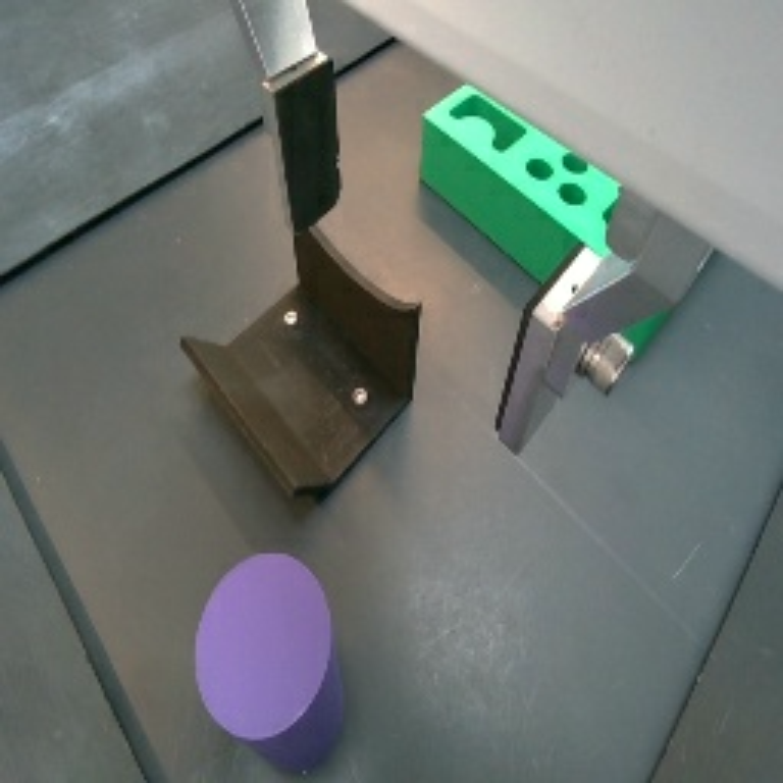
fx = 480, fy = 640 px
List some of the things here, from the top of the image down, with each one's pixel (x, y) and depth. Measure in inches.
green block with holes: [521, 188], 14.7 in
black plastic bracket: [325, 371], 13.6 in
purple cylinder: [267, 674], 6.7 in

